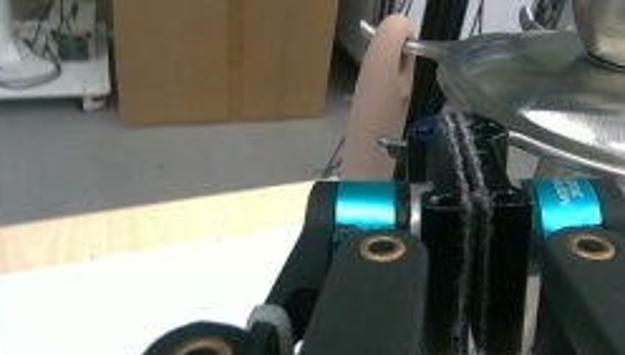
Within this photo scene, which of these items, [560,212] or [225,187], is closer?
[560,212]

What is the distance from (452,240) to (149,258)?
566 mm

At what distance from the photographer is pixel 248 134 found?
198.8cm

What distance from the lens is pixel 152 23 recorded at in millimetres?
1794

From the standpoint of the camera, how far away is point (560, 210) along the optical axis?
0.08 meters

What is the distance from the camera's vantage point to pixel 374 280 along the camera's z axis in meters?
0.07

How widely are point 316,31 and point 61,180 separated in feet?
3.04

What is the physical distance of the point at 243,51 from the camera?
191.4cm

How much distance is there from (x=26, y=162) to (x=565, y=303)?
189.2 cm

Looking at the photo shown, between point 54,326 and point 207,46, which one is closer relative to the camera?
point 54,326

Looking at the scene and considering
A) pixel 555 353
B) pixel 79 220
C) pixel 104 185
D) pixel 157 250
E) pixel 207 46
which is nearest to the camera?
pixel 555 353

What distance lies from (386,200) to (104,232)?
0.61m

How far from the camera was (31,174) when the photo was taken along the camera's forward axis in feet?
5.58

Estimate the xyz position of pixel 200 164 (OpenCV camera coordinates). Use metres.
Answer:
(-0.346, -0.044, 1.812)

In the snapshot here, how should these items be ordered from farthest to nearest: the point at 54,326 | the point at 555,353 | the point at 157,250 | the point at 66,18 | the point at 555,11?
the point at 555,11, the point at 66,18, the point at 157,250, the point at 54,326, the point at 555,353

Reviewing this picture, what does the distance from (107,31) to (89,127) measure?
1.832 ft

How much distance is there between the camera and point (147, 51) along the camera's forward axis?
1841mm

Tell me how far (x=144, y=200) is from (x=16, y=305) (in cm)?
112.0

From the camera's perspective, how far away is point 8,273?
1.914ft

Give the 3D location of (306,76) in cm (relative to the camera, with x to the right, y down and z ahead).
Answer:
(-1.7, -37.4, 203.2)

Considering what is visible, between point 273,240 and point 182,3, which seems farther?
point 182,3

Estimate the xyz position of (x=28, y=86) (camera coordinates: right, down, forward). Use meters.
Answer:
(-0.922, -0.305, 1.946)

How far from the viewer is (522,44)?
5.06 inches
